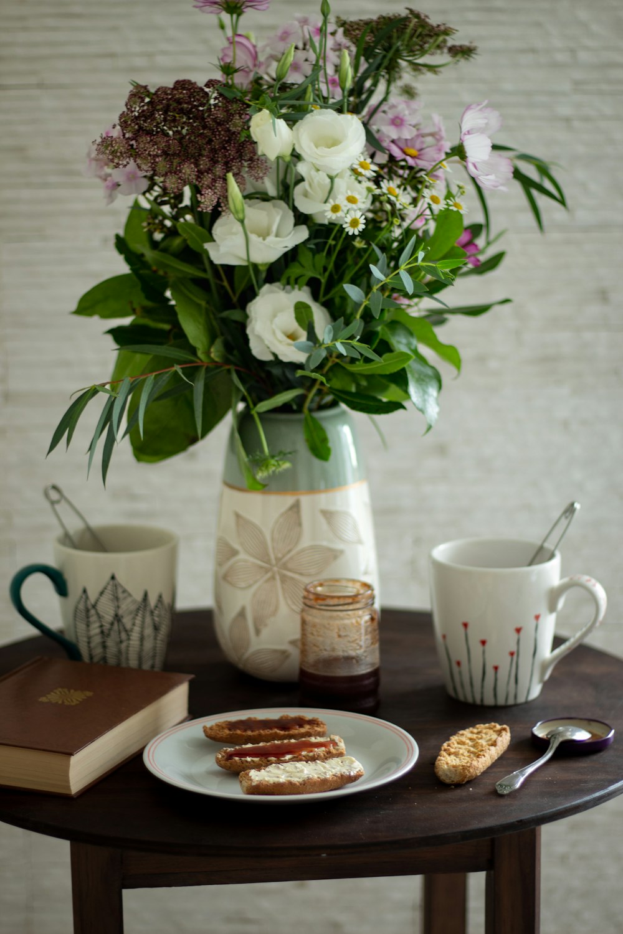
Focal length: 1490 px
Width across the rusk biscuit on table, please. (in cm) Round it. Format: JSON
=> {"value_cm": 3}
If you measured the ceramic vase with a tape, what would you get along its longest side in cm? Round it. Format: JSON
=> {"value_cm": 21}
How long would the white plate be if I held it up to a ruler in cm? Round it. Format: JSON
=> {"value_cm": 18}
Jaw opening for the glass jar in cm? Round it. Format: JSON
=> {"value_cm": 6}
